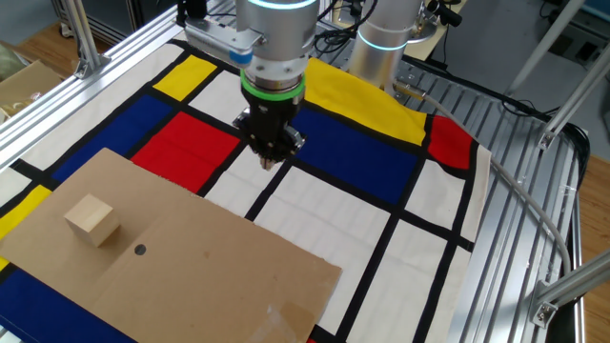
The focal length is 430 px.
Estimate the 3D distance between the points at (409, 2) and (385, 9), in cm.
5.2
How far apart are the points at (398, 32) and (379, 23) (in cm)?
5.0
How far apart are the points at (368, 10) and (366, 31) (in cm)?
5.0
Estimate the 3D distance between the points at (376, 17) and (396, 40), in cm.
7.5
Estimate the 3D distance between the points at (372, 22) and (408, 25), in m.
0.081
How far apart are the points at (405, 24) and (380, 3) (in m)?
0.075
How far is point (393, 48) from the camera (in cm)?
101.5
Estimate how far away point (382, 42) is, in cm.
100.3
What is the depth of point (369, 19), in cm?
98.6
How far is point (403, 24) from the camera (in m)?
0.966
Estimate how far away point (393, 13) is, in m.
0.944
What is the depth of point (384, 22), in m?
0.964
